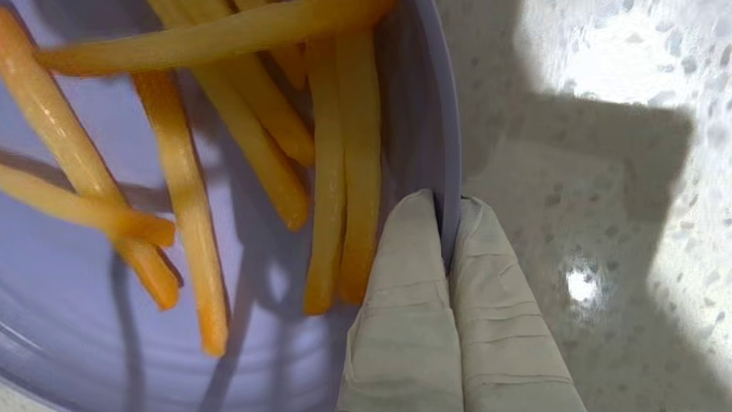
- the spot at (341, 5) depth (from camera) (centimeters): 11.5
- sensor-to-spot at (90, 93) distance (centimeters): 15.4
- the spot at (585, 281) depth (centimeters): 14.0
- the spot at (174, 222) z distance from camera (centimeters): 16.5
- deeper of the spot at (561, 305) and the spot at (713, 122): spot at (561, 305)
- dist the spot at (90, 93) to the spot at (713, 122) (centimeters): 16.3
